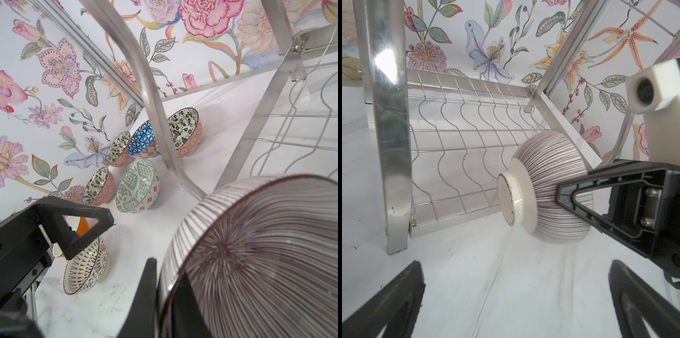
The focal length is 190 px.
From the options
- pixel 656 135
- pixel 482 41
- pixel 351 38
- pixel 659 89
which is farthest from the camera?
pixel 482 41

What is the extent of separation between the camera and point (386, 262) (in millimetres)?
234

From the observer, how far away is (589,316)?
298 mm

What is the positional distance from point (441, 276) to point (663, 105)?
0.950ft

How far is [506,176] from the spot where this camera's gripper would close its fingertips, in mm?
94

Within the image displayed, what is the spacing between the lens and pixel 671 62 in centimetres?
13.1

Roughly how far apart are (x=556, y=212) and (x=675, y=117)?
114 millimetres

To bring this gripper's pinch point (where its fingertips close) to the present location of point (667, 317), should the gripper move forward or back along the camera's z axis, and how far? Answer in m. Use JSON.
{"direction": "back", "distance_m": 0.035}

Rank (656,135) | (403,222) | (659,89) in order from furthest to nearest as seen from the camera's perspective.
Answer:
(403,222)
(656,135)
(659,89)

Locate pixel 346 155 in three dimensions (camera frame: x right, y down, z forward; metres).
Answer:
(-0.240, -0.018, 0.284)

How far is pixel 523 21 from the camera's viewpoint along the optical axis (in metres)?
0.518

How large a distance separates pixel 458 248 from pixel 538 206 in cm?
17.0

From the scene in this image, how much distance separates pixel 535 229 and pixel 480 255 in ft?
0.480

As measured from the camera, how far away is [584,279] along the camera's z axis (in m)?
0.332

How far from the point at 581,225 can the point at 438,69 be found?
494 mm

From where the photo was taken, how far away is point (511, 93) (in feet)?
1.621

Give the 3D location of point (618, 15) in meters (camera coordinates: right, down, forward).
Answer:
(0.326, -0.433, 0.550)

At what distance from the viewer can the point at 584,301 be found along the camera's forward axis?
308mm

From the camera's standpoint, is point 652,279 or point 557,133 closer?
point 557,133

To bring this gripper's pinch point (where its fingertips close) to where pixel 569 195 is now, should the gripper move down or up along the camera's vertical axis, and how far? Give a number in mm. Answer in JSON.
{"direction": "up", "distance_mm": 29}

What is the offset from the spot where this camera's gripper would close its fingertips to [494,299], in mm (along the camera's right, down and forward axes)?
(-24, 114, 163)

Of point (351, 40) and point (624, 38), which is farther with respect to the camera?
point (624, 38)

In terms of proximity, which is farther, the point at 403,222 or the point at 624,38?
the point at 624,38

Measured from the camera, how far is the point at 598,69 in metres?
0.625

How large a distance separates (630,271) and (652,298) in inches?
0.57

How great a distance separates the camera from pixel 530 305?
0.272 meters

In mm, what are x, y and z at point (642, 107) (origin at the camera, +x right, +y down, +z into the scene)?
(109, -47, 152)
